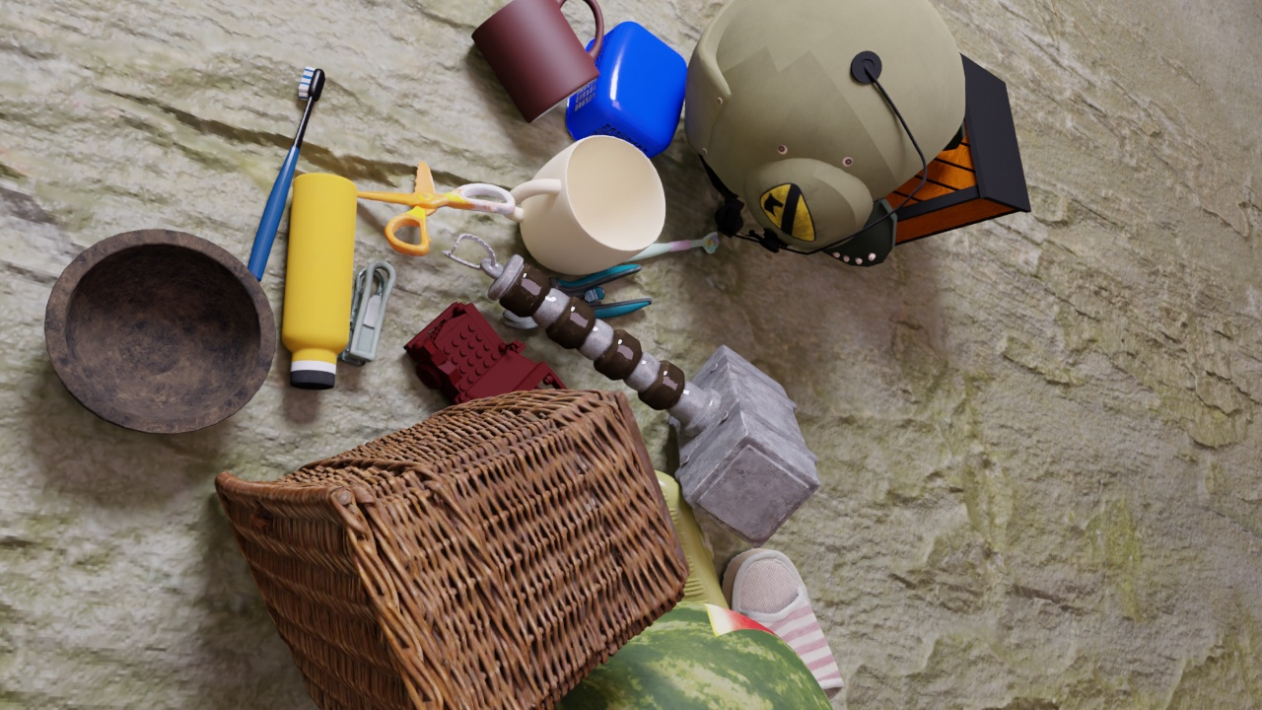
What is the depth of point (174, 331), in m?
0.518
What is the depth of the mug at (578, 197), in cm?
72.2
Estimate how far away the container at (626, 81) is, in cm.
81.3
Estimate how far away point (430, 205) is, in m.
0.655
